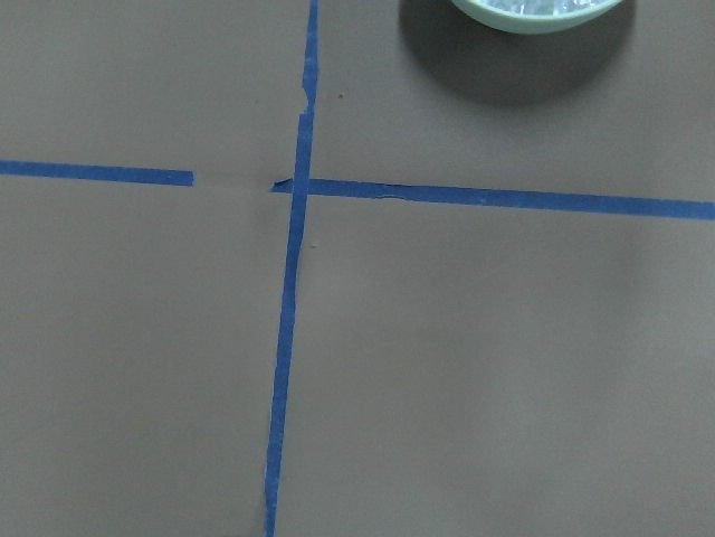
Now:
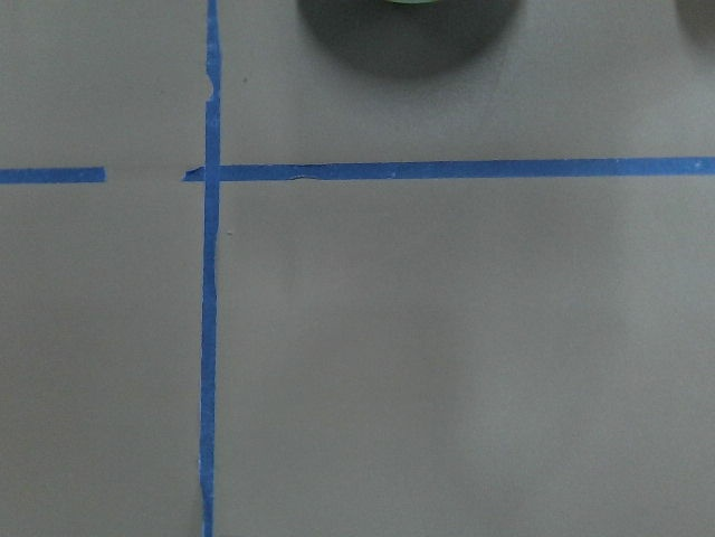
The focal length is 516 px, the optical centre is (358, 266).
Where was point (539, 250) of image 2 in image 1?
[626, 287]
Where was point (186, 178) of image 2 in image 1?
[274, 188]
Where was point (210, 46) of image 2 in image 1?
[308, 60]
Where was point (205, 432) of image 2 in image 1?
[273, 441]
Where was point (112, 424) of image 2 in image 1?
[181, 425]
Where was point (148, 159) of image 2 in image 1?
[237, 167]
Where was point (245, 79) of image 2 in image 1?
[340, 96]
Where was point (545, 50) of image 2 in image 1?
[647, 88]
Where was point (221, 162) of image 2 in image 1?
[310, 176]
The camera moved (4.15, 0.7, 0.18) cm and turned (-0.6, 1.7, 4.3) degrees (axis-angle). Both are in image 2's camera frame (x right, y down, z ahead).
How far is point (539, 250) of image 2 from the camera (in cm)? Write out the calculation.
Same point in image 1: (626, 287)
Lens distortion: small
Without the rotation = (626, 287) rotated by (0.6, -1.7, -4.3) degrees = (607, 262)
Parallax in x = 607 − 539 = 68 px
Pixels from centre = 607 − 358 = 249 px
Depth = (focal length × move right − pixels from centre × move ahead) ÷ parallax = (516 × 4.15 − 249 × 0.18) ÷ 68 = (2141.4 − 44.82) ÷ 68 = 2096.58 ÷ 68 = 30.8 cm
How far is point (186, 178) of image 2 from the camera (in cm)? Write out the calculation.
Same point in image 1: (274, 188)
Lens distortion: small
Without the rotation = (274, 188) rotated by (0.6, -1.7, -4.3) degrees = (252, 189)
Parallax in x = 252 − 186 = 66 px
Pixels from centre = 252 − 358 = -106 px
Depth = (focal length × move right − pixels from centre × move ahead) ÷ parallax = (516 × 4.15 − (-106) × 0.18) ÷ 66 = (2141.4 − (-19.08)) ÷ 66 = 2160.48 ÷ 66 = 32.7 cm
